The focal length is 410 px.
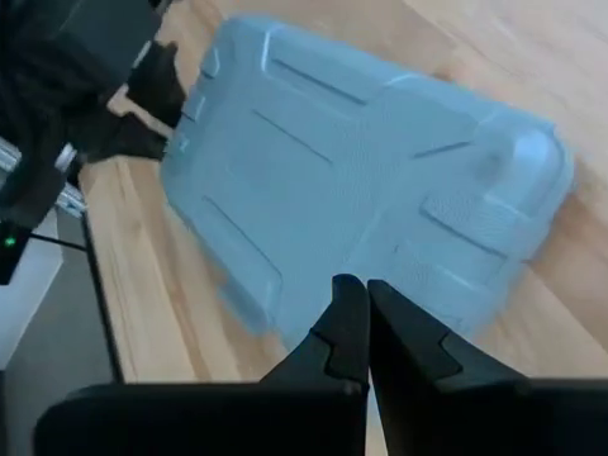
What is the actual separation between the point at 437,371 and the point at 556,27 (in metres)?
0.160

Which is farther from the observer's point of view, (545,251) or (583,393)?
(545,251)

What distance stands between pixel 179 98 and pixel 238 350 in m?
0.163

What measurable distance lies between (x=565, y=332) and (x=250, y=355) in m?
0.176

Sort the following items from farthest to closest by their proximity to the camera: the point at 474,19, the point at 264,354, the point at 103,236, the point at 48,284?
the point at 48,284 → the point at 103,236 → the point at 264,354 → the point at 474,19

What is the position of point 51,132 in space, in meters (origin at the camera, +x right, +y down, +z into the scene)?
(-0.131, -0.050, 0.222)

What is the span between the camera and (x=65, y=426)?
3.7cm

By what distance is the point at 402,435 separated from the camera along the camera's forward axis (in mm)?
70

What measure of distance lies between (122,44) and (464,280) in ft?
0.580

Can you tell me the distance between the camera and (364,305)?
0.282 feet

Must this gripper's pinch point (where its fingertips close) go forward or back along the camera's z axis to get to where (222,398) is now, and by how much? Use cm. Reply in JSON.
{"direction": "back", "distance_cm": 7.3}

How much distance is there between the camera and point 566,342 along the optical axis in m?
0.140

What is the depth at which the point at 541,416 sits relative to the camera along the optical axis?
0.034 metres

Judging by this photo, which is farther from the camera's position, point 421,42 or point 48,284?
point 48,284

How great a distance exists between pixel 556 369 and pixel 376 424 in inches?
3.34

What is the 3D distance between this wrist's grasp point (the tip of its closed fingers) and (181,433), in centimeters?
7.7

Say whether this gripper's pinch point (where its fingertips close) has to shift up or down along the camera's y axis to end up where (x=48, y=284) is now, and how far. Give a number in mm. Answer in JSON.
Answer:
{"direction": "down", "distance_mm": 316}

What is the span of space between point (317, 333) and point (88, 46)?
6.80 inches

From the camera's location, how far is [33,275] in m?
2.462

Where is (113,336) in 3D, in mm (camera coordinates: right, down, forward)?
(-174, 99, 388)

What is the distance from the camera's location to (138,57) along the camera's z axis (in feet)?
0.648

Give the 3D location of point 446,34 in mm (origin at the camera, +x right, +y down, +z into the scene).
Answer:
(67, -90, 188)

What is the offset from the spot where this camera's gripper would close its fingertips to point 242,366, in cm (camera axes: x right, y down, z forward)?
(-5.6, 6.7, 15.1)

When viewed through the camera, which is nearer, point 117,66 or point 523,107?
point 523,107

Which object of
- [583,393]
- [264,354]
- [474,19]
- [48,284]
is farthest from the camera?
[48,284]

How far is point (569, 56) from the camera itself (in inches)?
5.91

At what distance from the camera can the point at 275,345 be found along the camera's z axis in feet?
0.794
